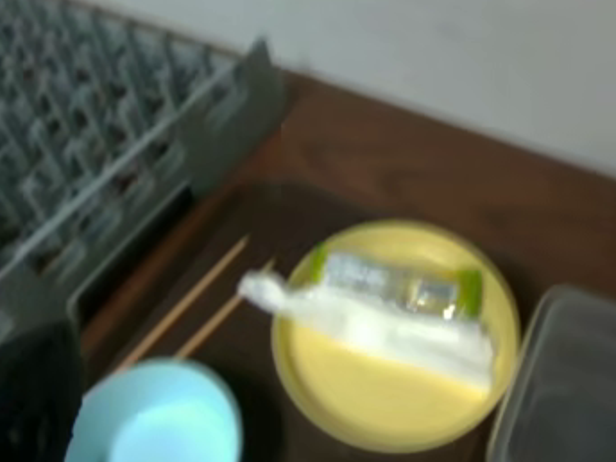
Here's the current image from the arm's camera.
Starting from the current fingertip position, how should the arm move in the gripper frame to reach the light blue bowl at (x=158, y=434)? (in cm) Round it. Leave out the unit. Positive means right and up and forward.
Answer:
-14, -27, 22
